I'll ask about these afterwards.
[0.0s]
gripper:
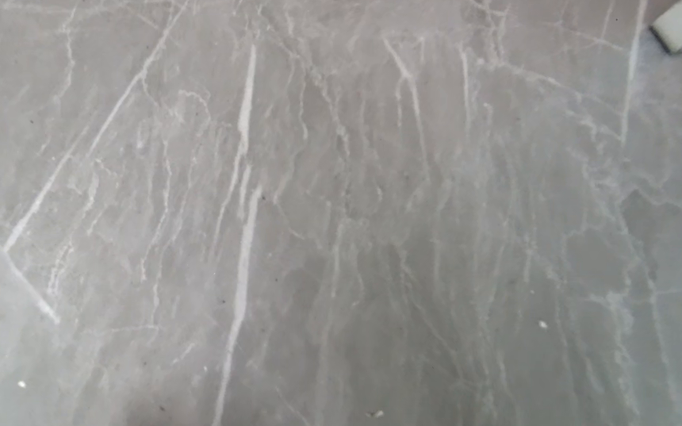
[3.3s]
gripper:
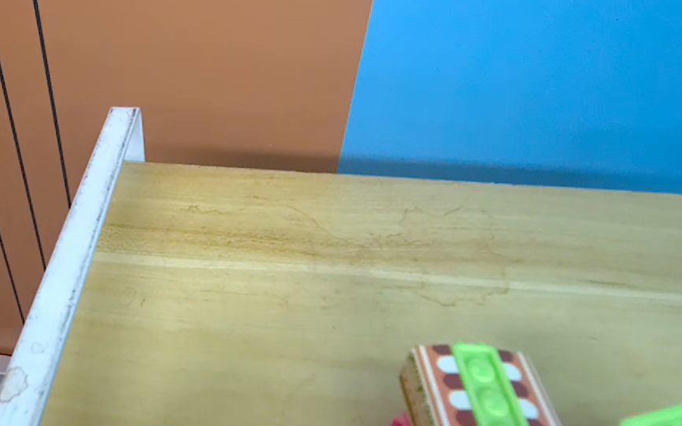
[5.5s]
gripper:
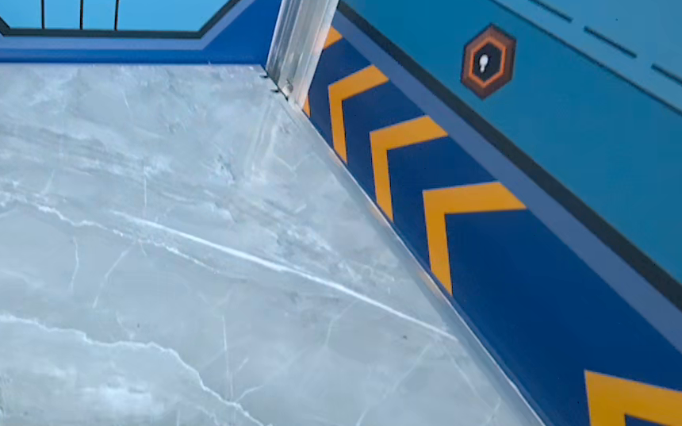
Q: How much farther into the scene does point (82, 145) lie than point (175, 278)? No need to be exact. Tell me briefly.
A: 6 centimeters more distance.
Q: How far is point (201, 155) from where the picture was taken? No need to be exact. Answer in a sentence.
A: It's roughly 42 centimeters from the lens.
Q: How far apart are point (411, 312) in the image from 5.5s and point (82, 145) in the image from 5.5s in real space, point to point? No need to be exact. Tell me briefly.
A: Roughly 26 centimeters.
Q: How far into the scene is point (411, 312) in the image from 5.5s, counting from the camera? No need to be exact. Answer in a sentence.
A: I'd say 37 centimeters.
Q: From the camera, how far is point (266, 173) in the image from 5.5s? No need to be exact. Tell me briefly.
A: 43 centimeters.
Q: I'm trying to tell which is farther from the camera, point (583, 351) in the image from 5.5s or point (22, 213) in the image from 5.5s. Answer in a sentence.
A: That would be point (583, 351) in the image from 5.5s.
